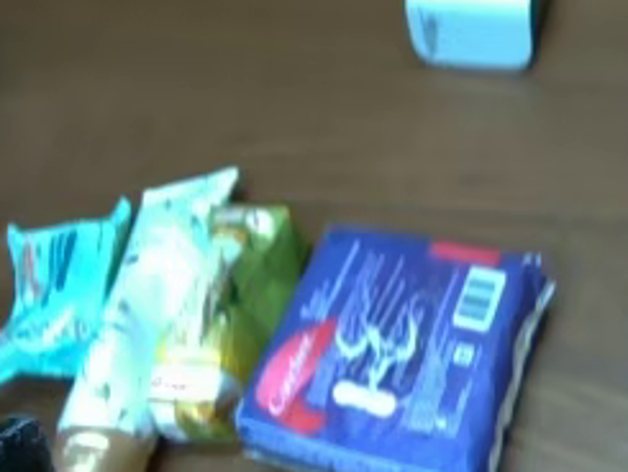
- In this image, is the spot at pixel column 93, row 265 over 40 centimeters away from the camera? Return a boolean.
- true
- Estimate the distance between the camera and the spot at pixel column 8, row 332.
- 52.3 centimeters
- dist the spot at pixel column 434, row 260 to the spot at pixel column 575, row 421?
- 10.8 centimeters
